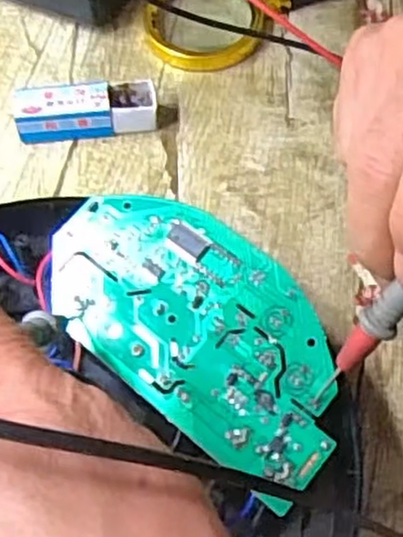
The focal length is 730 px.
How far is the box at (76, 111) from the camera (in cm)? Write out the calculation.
Endpoints: (13, 117), (158, 104)
Real span ≈ 7.7 cm
Apparent span = √((158 - 13)² + (117 - 104)²) = 146 px
Depth = focal length × real span / apparent span = 730 × 7.7 / 146 = 38.5 cm
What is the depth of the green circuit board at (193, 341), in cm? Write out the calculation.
Endpoints: (70, 216), (336, 446)
Real span ≈ 14.0 cm
Apparent span = √((336 - 70)² + (446 - 216)²) = 352 px
Depth = focal length × real span / apparent span = 730 × 14.0 / 352 = 29.0 cm
